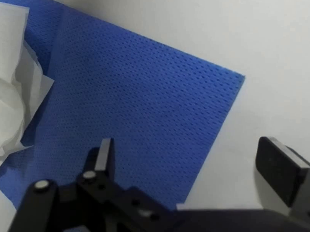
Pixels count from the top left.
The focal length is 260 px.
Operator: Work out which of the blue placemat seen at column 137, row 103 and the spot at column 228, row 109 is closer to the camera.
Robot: The spot at column 228, row 109.
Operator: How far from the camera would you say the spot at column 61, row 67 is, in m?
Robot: Around 0.26 metres.
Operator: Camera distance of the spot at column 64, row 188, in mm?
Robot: Around 113 millimetres.
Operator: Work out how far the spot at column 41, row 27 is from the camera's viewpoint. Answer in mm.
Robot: Around 269 millimetres.
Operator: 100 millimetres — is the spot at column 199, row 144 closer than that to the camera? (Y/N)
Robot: N.
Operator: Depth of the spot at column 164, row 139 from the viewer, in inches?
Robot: Around 8 inches.
